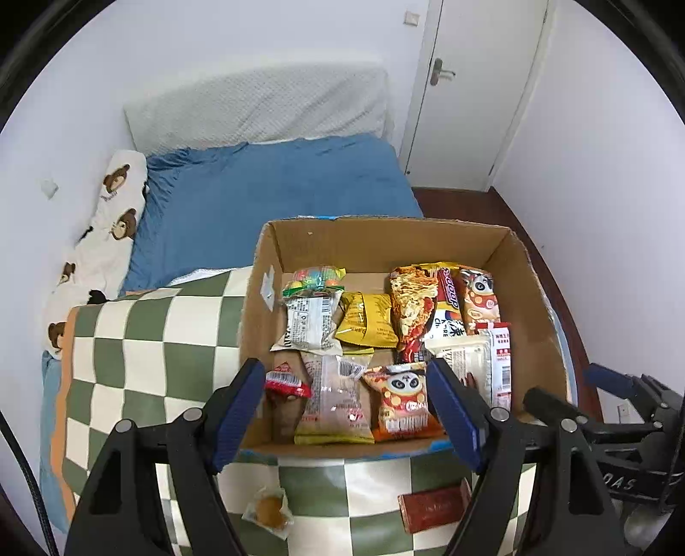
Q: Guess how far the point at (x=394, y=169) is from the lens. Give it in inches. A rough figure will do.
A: 45
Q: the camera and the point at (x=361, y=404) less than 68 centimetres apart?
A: Yes
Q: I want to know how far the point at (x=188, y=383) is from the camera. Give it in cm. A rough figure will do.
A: 27
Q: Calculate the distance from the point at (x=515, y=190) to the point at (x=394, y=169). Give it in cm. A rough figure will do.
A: 123
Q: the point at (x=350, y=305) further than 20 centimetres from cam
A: Yes
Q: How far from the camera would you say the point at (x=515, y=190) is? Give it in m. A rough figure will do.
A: 1.64
